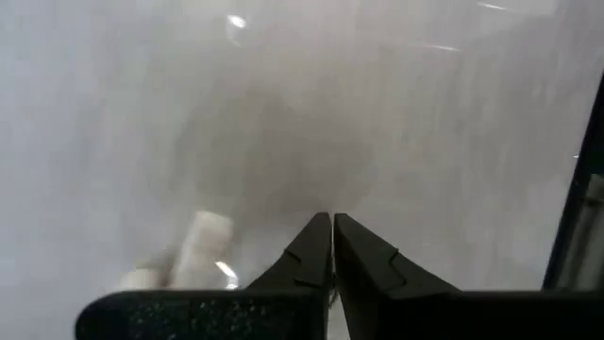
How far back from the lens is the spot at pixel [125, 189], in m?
Roughly 0.09 m.
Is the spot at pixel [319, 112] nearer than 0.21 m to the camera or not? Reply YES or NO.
YES
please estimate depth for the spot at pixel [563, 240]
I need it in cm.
17 cm.
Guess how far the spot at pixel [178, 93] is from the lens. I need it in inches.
4 in, roughly.
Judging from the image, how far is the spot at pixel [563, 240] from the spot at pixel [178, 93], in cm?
Around 20 cm, point to point.
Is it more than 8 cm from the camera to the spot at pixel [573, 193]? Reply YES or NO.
YES
